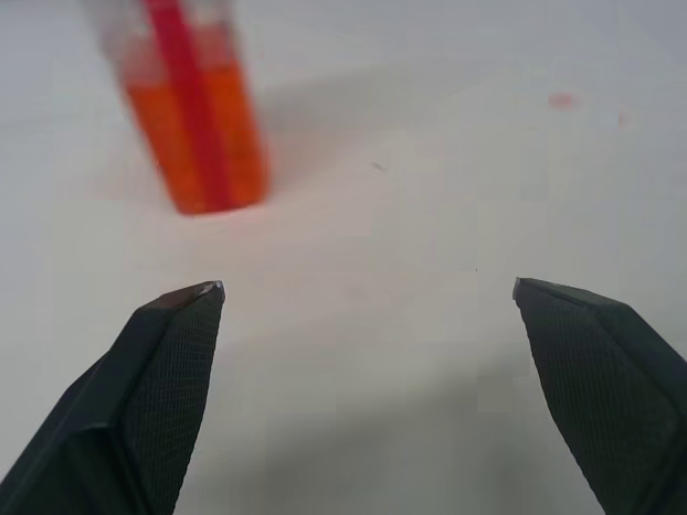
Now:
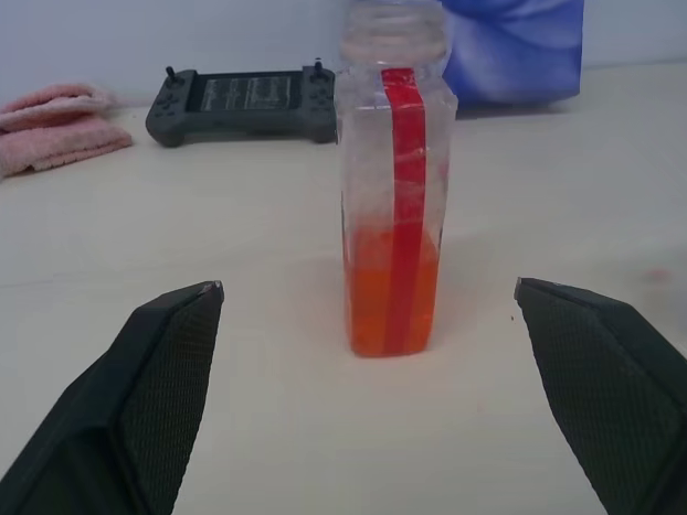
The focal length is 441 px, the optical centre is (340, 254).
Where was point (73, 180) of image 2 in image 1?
out of view
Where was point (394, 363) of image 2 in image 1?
[226, 220]
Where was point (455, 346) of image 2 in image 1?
[302, 196]
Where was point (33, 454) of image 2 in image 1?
on the gripper
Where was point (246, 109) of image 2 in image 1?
out of view
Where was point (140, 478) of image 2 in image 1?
on the gripper
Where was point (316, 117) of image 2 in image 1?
out of view
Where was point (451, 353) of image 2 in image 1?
[295, 204]
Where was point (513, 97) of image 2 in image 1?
out of view
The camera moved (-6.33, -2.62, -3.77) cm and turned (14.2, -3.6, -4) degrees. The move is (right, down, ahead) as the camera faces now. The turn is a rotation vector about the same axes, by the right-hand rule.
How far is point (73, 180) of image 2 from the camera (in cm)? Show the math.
In image 1: out of view, so can't triangulate
Depth by eye ≈ 41.5 cm
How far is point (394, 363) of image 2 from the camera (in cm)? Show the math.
In image 1: (226, 220)
Lens distortion: small
Without the rotation = (226, 220) rotated by (-14.2, 3.6, 4) degrees = (253, 323)
Disparity in x = 253 - 394 = -141 px
Pixels from centre = 253 - 340 = -87 px
Depth = (focal length × move right - pixels from centre × move ahead) / disparity = (441 × (-6.33) - (-87) × (-3.77)) / (-141) = (-2791.53 - 327.99) / (-141) = -3119.52 / (-141) = 22.1 cm
